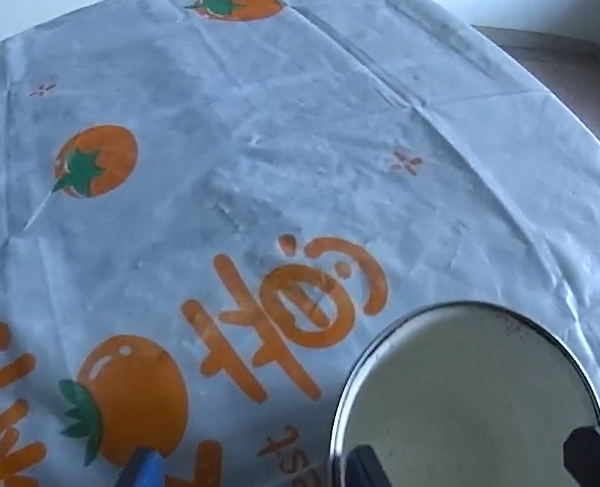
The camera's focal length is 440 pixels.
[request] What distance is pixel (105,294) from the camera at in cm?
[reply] 18.7 cm
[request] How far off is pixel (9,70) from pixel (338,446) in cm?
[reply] 40.0 cm
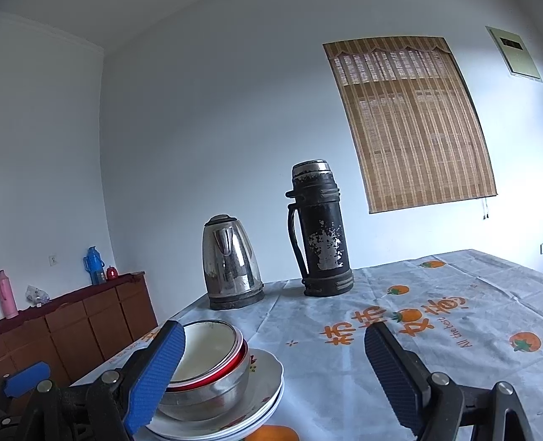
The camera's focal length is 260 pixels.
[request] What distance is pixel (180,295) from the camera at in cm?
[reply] 227.4 cm
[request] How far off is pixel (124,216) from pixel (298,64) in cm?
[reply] 224.0 cm
